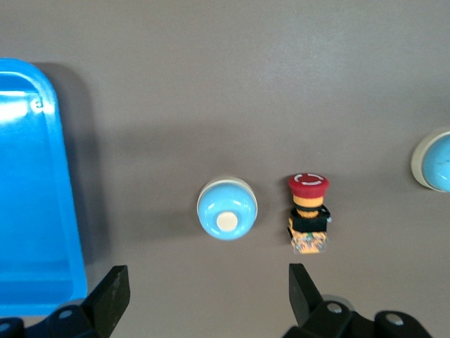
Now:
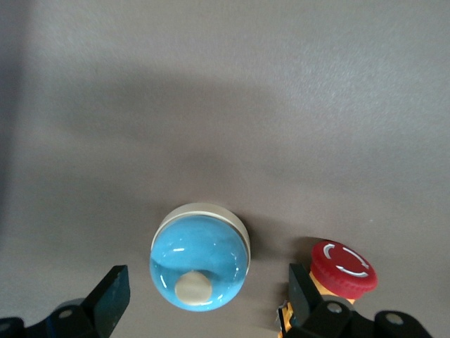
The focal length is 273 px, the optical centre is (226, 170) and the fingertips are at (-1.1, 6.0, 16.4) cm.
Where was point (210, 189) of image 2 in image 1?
[219, 167]
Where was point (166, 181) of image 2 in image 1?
[193, 172]
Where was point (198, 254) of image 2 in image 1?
[223, 203]
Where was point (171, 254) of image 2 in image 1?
[209, 208]
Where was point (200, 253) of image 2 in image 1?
[224, 202]
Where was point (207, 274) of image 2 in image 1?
[232, 212]
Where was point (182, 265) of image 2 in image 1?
[216, 212]
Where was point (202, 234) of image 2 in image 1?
[222, 192]
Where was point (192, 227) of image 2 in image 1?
[216, 191]
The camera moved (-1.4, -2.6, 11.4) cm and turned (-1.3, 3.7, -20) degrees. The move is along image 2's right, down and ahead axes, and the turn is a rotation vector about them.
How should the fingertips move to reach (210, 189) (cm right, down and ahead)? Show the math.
Match in image 1: (219, 167)
Lens distortion: small
Corrected for the turn = (219, 167) rotated by (1.3, -3.7, 20) degrees = (204, 156)
Parallax in y = 156 − 189 = -33 px
Pixels from centre = 156 − 170 = -14 px
Depth = (focal length × move down − pixels from centre × move ahead) ÷ parallax = (273 × (-2.6) − (-14) × 11.4) ÷ (-33) = (-709.8 − (-159.6)) ÷ (-33) = -550.2 ÷ (-33) = 16.7 cm
Right of the camera = (x − centre x) × depth ÷ focal length = (210 − 226) × 16.7 ÷ 273 = -1.0 cm
Down from the camera = (y − centre y) × depth ÷ focal length = (189 − 170) × 16.7 ÷ 273 = 1.2 cm
Offset = (right, down, depth) − fingertips = (-1.0, 1.2, 16.7) − (-1.1, 6.0, 16.4) = (0.1, -4.8, 0.3) cm
If I closed now, would that point be between the fingertips? no
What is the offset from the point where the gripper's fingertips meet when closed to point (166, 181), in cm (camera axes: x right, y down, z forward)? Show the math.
Match in image 1: (193, 172)
Lens distortion: small
Corrected for the turn = (193, 172) rotated by (1.3, -3.7, 20) degrees = (178, 151)
Parallax in y = 151 − 181 = -30 px
Pixels from centre = 151 − 170 = -19 px
Depth = (focal length × move down − pixels from centre × move ahead) ÷ parallax = (273 × (-2.6) − (-19) × 11.4) ÷ (-30) = (-709.8 − (-216.6)) ÷ (-30) = -493.2 ÷ (-30) = 16.4 cm
Right of the camera = (x − centre x) × depth ÷ focal length = (166 − 226) × 16.4 ÷ 273 = -3.6 cm
Down from the camera = (y − centre y) × depth ÷ focal length = (181 − 170) × 16.4 ÷ 273 = 0.7 cm
Offset = (right, down, depth) − fingertips = (-3.6, 0.7, 16.4) − (-1.1, 6.0, 16.4) = (-2.5, -5.3, 0.0) cm
If I closed now, would that point be between the fingertips? no
